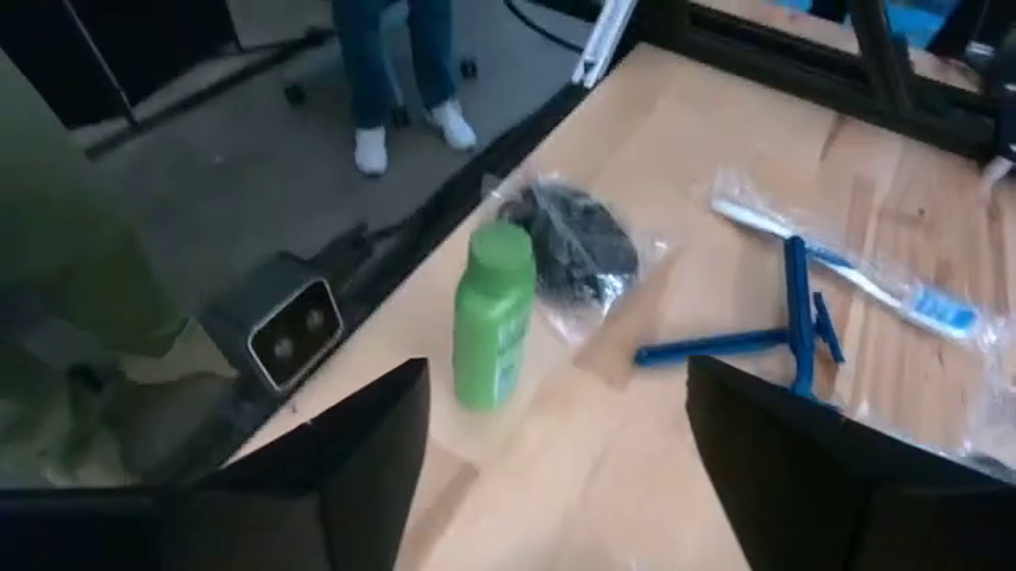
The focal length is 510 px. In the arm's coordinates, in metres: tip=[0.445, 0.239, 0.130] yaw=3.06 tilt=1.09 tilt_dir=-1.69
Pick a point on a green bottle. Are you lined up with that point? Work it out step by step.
Green bottle: pixel (496, 292)
Where the gripper would land if lowered vertically: (520, 547)
Offset right in the image ~ -0.015 m
Offset up in the image ~ 0.062 m
Image right, in the arm's axes = (cos(yaw), sin(yaw)) = (cos(3.06), sin(3.06)) = (-0.997, 0.082)
Image up, in the arm's axes = (-sin(yaw), cos(yaw)) = (-0.082, -0.997)
Move = offset right * image right + offset up * image up = -0.015 * (-0.997, 0.082) + 0.062 * (-0.082, -0.997) = (0.010, -0.063) m
Target = tip + move = (0.445, 0.239) + (0.010, -0.063) = (0.455, 0.176) m
Length of the move = sqrt(0.010**2 + (-0.063)**2) = 0.064 m
Lined up (within 0.02 m)? 0.064 >= 0.02, so no
